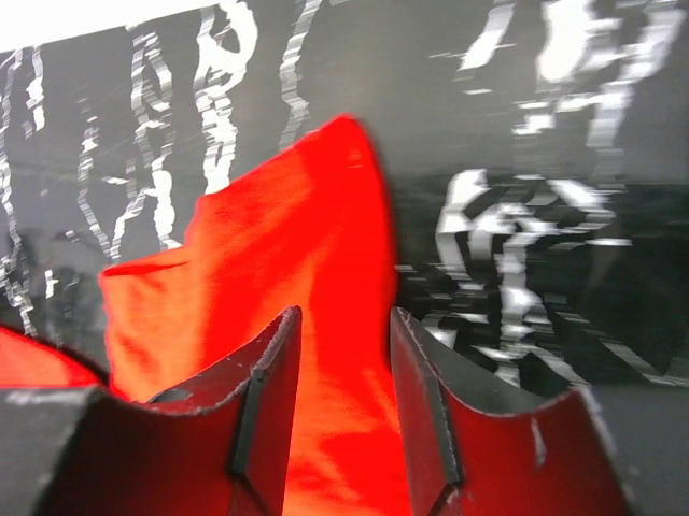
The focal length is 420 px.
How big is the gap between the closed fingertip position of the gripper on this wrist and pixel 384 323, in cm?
1.6

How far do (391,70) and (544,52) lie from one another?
0.160ft

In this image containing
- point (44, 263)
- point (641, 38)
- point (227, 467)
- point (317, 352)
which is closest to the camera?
point (227, 467)

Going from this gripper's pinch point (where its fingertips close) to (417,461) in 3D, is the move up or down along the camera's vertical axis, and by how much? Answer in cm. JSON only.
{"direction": "down", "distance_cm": 2.5}

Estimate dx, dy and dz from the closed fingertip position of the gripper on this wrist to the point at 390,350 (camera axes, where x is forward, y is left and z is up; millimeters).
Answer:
(6, -17, -13)

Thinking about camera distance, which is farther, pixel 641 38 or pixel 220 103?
pixel 220 103

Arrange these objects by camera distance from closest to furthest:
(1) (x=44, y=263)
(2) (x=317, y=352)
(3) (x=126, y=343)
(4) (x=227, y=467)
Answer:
(4) (x=227, y=467)
(2) (x=317, y=352)
(3) (x=126, y=343)
(1) (x=44, y=263)

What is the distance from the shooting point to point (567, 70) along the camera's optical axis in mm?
124

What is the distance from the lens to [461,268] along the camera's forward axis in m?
0.142

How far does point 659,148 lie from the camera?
0.382 feet

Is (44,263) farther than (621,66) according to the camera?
Yes

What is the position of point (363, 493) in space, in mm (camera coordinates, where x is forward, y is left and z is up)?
(159, -6, -88)

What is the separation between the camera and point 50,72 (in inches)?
8.84

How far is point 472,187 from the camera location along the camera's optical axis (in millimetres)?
139

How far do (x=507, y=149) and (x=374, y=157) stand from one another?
0.149ft

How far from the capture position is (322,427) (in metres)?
0.162

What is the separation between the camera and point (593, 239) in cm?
12.5

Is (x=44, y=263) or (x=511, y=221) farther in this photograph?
(x=44, y=263)

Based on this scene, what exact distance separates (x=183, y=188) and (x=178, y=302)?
5.2cm

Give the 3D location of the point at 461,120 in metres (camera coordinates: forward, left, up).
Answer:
(0.138, -0.037, 0.047)

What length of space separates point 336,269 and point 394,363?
0.040 metres

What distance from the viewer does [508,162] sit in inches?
5.24

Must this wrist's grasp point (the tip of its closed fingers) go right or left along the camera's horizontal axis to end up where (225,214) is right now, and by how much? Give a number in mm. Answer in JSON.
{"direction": "left", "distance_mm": 47}

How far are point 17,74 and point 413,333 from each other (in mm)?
269

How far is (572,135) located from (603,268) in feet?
0.133

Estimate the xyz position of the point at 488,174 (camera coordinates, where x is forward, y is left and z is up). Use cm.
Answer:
(13.6, -4.5, 2.8)

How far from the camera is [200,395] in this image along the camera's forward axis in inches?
2.97
